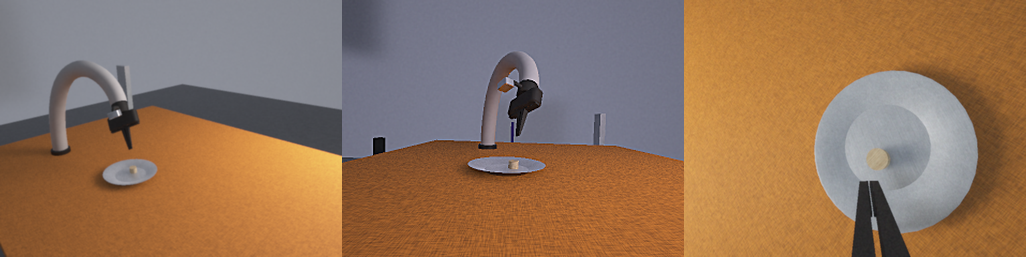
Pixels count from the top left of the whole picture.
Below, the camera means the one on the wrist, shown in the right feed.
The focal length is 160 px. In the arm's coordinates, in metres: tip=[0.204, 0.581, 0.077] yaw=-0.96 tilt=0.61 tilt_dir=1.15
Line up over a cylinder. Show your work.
Cylinder: pixel (878, 159)
Going straight down, the gripper lands at: (886, 173)
Error right in the picture ≈ -0.006 m
Error up in the picture ≈ 0.019 m
Picture right, in the arm's axes = (cos(yaw), sin(yaw)) = (cos(-0.96), sin(-0.96)) = (0.574, -0.819)
Picture up, in the arm's axes = (-sin(yaw), cos(yaw)) = (0.819, 0.574)
Move = error right × picture right + error up × picture up = -0.006 × (0.574, -0.819) + 0.019 × (0.819, 0.574) = (0.012, 0.016) m
Goal = tip + move = (0.204, 0.581) + (0.012, 0.016) = (0.216, 0.597) m
Distance to move = √(0.012² + 0.016²) = 0.02000 m
Already lined up (within 0.02 m)? 0.02000 ≥ 0.02, so no
